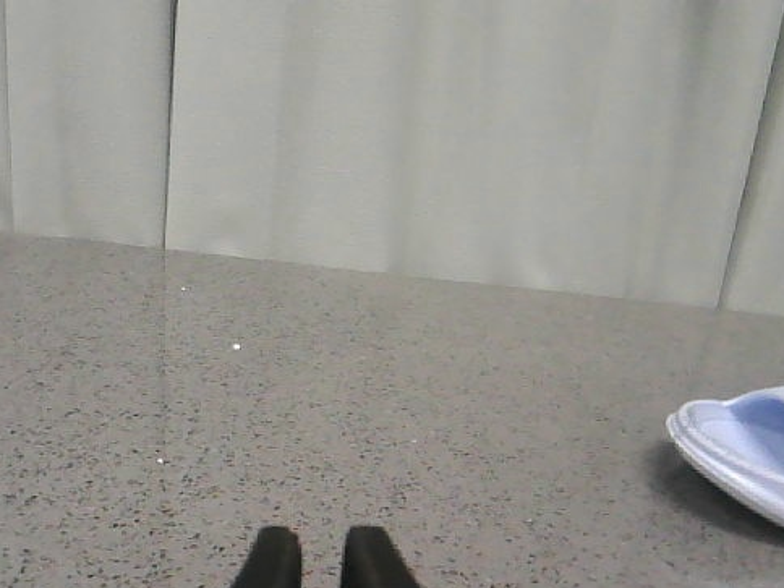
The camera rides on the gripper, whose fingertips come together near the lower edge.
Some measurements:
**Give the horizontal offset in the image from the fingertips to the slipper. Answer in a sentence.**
The left/right gap between the gripper fingers and the slipper measures 193 mm to the right.

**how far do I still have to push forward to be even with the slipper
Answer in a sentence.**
Along where the gripper points, the separation between its tips and the slipper is 210 mm.

